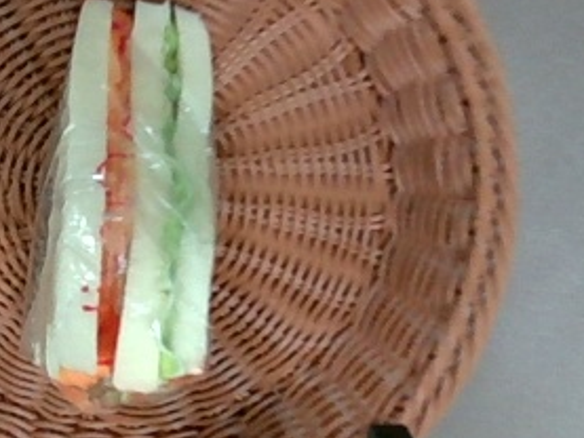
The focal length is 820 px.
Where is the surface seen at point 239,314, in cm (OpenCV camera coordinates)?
(-2.2, 3.9, 34.2)

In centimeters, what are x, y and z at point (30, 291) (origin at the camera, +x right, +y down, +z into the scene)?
(-10.1, 2.8, 31.2)

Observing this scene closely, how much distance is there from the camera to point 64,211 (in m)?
0.249

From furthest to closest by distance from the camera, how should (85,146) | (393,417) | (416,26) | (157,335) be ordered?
(393,417) > (416,26) > (85,146) > (157,335)

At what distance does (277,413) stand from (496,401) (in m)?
0.096

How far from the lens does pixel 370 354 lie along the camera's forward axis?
334mm

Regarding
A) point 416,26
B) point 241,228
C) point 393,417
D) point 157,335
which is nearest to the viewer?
point 157,335

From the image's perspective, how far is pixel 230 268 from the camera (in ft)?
1.107

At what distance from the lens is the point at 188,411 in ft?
1.159

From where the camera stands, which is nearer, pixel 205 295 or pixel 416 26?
pixel 205 295

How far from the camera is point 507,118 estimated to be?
0.288 meters

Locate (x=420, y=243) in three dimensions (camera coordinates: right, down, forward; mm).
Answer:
(49, 9, 322)

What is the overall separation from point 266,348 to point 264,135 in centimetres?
9.0

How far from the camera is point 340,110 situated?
32.5cm

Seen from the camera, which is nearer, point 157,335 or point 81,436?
point 157,335

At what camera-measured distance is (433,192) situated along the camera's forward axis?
0.314m

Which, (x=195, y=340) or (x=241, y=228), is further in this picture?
(x=241, y=228)

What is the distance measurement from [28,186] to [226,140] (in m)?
0.084

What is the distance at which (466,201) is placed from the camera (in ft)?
0.981

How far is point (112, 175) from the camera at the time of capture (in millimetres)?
256

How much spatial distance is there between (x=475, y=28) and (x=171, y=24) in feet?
0.356

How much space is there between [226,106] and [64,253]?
105mm

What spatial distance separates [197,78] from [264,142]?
0.157 ft
